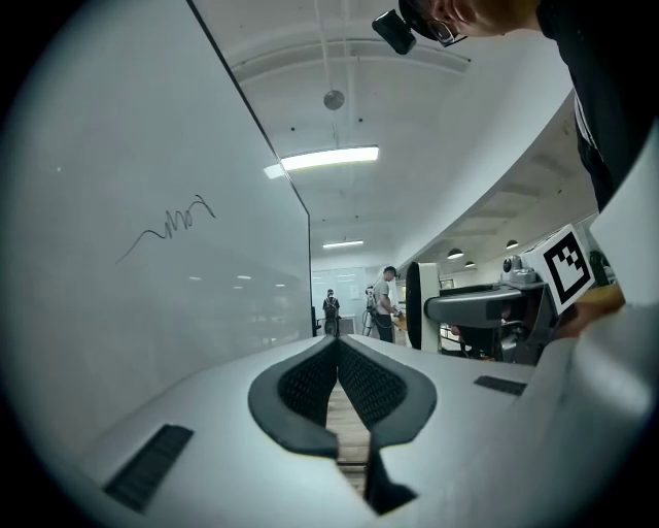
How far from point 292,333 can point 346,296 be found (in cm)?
523.5

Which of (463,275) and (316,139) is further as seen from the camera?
(463,275)

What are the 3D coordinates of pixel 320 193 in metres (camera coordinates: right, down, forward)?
(-0.286, -1.789, 3.824)

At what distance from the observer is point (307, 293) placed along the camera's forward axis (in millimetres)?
878

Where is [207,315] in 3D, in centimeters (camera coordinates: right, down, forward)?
(-22.4, 9.5, 22.9)

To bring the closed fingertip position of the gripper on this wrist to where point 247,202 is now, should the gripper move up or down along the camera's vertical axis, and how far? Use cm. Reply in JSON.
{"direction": "up", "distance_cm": 21.7}

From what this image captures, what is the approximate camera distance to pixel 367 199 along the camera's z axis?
4.195 meters

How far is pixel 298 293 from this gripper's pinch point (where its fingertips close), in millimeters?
645

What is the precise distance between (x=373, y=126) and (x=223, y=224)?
3013mm

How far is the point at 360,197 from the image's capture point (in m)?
4.099

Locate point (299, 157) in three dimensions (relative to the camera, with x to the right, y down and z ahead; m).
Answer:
(-0.418, -1.345, 1.746)

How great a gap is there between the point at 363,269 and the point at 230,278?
18.447ft

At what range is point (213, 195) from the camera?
258mm

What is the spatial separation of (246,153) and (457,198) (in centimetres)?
291.9

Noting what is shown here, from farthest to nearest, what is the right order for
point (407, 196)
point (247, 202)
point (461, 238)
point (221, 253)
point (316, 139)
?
point (461, 238) → point (407, 196) → point (316, 139) → point (247, 202) → point (221, 253)

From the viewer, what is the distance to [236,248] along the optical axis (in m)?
0.330

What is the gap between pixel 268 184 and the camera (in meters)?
0.494

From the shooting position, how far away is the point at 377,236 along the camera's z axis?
5850mm

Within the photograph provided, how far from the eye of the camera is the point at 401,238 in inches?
197.36

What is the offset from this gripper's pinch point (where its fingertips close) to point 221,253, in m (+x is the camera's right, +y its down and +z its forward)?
(-0.236, -0.072, 0.173)

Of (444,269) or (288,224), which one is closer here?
(288,224)

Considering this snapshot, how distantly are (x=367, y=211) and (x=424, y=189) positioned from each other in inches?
78.55

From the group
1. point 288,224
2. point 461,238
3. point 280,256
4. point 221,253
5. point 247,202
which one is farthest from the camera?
point 461,238

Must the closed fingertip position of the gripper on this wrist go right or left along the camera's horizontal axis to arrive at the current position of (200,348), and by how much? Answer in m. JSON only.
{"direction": "left", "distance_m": 0.233}

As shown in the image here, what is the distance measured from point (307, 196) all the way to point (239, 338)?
13.320 ft

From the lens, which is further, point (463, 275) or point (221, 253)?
point (463, 275)

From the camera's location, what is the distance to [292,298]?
65.8cm
